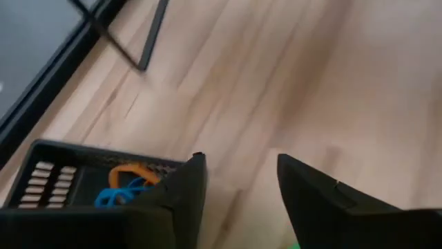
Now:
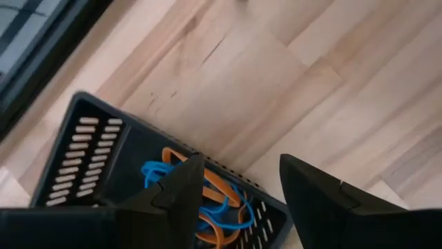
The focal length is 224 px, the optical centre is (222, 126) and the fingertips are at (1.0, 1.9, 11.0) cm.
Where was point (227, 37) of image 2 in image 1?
[139, 96]
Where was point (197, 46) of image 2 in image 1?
[118, 109]
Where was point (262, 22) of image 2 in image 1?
[158, 81]
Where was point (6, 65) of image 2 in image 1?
out of view
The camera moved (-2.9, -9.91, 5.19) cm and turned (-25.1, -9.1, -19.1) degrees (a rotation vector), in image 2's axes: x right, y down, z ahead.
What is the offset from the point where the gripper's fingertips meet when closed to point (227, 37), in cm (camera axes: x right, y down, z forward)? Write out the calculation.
Match in image 1: (139, 96)
Lens distortion: small
With the camera's turn undone = (139, 96) rotated by (25.1, 9.1, 19.1) degrees = (199, -38)
Disparity in y = -38 - 37 = -75 px
Pixels from centre = -38 - 126 = -164 px
Depth = (focal length × move down - pixels from centre × move ahead) / disparity = (224 × (-9.91) - (-164) × 5.19) / (-75) = (-2219.84 - (-851.16)) / (-75) = -1368.68 / (-75) = 18.2 cm
Right of the camera = (x - centre x) × depth / focal length = (227 - 222) × 18.2 / 224 = 0.4 cm
Down from the camera = (y - centre y) × depth / focal length = (37 - 126) × 18.2 / 224 = -7.2 cm
From the fingertips = (right, down, depth) - fingertips = (0.4, -7.2, 18.2) - (1.0, 1.9, 11.0) = (-0.6, -9.1, 7.2) cm
Between the fingers? no
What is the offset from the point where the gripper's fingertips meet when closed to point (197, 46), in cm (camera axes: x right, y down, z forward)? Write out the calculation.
Match in image 1: (118, 109)
Lens distortion: small
With the camera's turn undone = (118, 109) rotated by (25.1, 9.1, 19.1) degrees = (174, -28)
Disparity in y = -28 - 46 = -74 px
Pixels from centre = -28 - 126 = -154 px
Depth = (focal length × move down - pixels from centre × move ahead) / disparity = (224 × (-9.91) - (-154) × 5.19) / (-74) = (-2219.84 - (-799.26)) / (-74) = -1420.58 / (-74) = 19.2 cm
Right of the camera = (x - centre x) × depth / focal length = (197 - 222) × 19.2 / 224 = -2.1 cm
Down from the camera = (y - centre y) × depth / focal length = (46 - 126) × 19.2 / 224 = -6.9 cm
From the fingertips = (right, down, depth) - fingertips = (-2.1, -6.9, 19.2) - (1.0, 1.9, 11.0) = (-3.1, -8.8, 8.2) cm
Between the fingers? no
